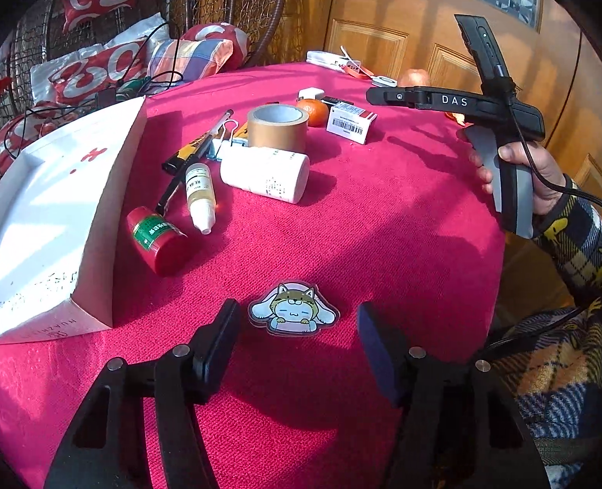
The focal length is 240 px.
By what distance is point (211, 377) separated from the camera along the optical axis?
0.066 metres

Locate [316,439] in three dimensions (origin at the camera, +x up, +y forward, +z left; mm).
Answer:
(-91, 83, -8)

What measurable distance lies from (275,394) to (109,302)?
0.106 m

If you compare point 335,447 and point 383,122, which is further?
point 383,122

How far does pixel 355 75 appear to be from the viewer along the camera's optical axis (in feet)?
1.559

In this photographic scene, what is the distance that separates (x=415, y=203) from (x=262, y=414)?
0.650 ft

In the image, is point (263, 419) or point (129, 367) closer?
point (129, 367)

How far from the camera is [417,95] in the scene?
0.481ft

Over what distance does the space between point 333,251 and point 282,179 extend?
0.186 feet

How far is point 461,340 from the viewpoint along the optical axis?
11.9cm

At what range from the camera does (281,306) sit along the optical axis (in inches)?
4.41

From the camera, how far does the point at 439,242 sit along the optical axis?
0.553 feet

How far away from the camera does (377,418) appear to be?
0.090 metres

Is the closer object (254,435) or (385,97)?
(254,435)

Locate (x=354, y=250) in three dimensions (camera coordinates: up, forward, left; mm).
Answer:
(-4, 154, -35)

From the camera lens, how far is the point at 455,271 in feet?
0.500

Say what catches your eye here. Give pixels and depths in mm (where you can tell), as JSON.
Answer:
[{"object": "red bottle", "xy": [156, 238], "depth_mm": 110}, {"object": "dropper bottle", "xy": [201, 197], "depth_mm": 146}, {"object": "white tray", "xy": [92, 212]}, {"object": "tape roll", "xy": [277, 125], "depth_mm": 159}, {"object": "white bottle", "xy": [264, 174], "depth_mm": 151}, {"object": "flat cartoon cat badge", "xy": [294, 310], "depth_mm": 112}]

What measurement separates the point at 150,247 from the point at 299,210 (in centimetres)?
10.3
